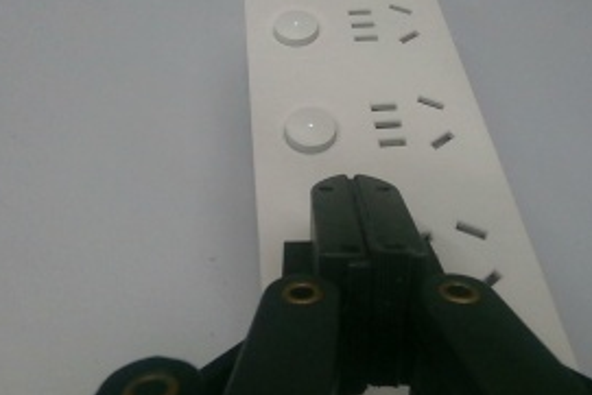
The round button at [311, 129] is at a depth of 128 millimeters.
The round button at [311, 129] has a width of 14 millimeters.
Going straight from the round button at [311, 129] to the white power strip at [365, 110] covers 18 millimeters.
